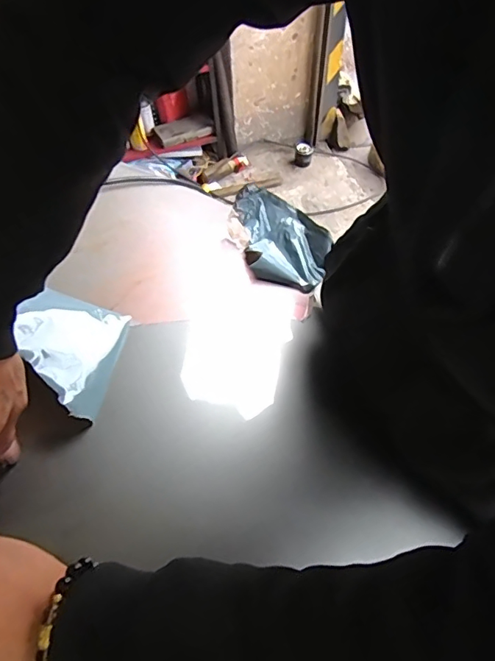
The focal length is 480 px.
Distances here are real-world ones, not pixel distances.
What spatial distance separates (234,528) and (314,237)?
1.243ft

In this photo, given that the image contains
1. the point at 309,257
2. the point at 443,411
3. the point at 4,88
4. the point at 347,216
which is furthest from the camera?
the point at 347,216

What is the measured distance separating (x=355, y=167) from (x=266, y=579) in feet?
6.938

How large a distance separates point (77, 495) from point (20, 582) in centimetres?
22.8

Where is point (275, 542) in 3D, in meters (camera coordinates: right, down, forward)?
(0.032, 0.212, 0.508)

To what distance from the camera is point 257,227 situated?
2.135 ft

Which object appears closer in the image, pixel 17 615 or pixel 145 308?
pixel 17 615

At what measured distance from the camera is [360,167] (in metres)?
2.176

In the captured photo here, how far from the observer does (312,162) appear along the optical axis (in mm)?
2079

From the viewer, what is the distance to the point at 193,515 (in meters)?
0.532

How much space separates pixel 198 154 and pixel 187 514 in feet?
5.636

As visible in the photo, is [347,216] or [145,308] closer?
[145,308]

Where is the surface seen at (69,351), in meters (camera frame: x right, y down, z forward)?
(-0.160, 0.016, 0.459)

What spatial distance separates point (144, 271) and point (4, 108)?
0.931 feet

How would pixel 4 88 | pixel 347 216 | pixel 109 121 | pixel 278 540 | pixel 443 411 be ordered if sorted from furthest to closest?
pixel 347 216 > pixel 278 540 > pixel 443 411 > pixel 109 121 > pixel 4 88

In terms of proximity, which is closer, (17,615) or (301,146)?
(17,615)

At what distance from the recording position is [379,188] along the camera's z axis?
6.752 feet

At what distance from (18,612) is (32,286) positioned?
18.6 cm

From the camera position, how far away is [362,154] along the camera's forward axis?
2.180m

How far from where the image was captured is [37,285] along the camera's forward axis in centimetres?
32.1

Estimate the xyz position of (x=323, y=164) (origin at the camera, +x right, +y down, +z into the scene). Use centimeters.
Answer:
(34.3, -74.2, 206.9)

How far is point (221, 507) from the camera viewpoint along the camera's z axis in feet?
1.762

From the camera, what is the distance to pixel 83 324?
46.5 centimetres
